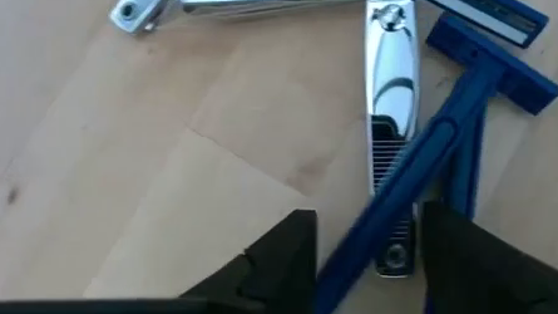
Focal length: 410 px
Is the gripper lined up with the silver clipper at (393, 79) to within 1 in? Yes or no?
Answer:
No
